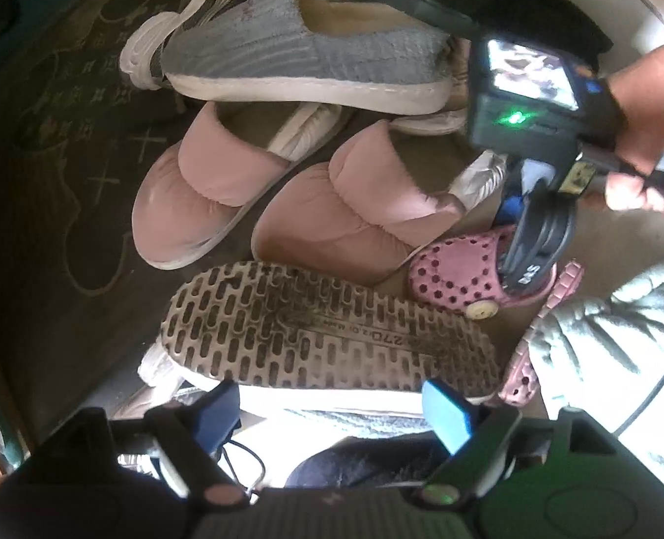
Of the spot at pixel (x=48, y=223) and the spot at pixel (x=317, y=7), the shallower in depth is the spot at pixel (x=317, y=7).
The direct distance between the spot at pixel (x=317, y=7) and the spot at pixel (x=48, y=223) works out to 42.1 cm.
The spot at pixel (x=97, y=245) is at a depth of 36.6 cm.
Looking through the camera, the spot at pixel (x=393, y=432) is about 22.2 cm away.
